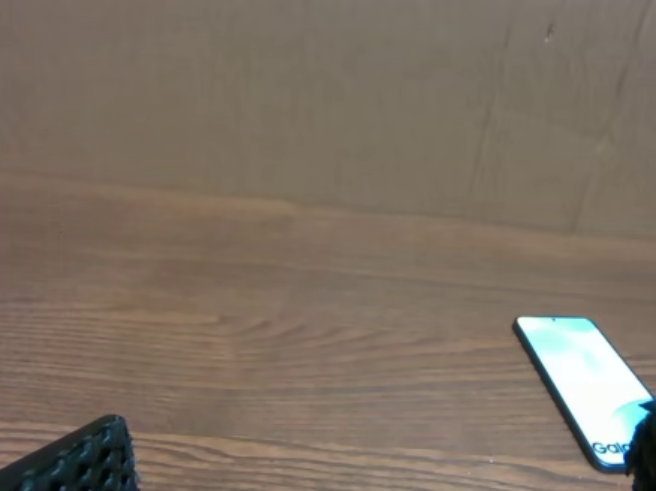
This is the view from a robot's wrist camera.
1. Quick check: fingertips to the phone, along the approach axis, how far?
A: 21.5 cm
B: 11.4 cm
A: 21.5 cm
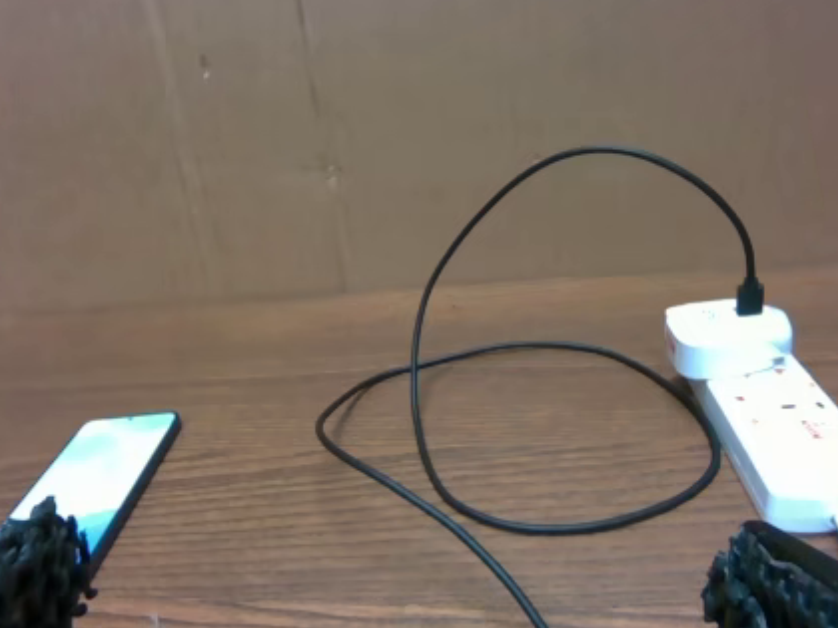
2. Quick check: fingertips to the phone, along the approach axis, how far?
A: 257.5 cm
B: 119.4 cm
C: 25.7 cm
D: 55.3 cm
C: 25.7 cm
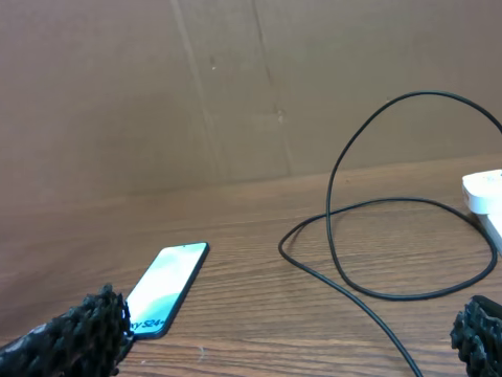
3. Quick check: fingertips to the phone, along the approach axis, how far?
A: 23.0 cm
B: 8.5 cm
C: 5.1 cm
D: 14.0 cm
A: 23.0 cm
